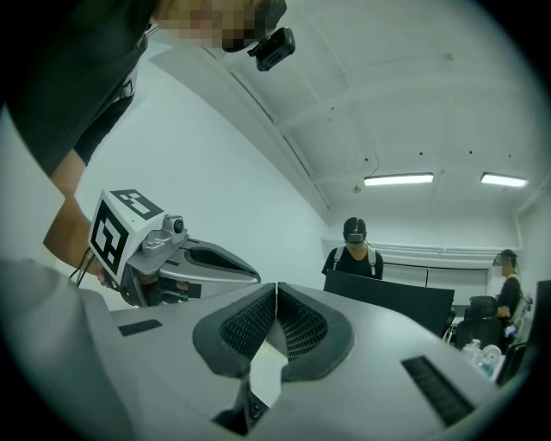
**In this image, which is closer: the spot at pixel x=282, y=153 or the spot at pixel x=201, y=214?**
the spot at pixel x=201, y=214

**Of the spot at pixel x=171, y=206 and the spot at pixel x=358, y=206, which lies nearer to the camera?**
the spot at pixel x=171, y=206

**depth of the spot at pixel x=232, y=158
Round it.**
1.8 m

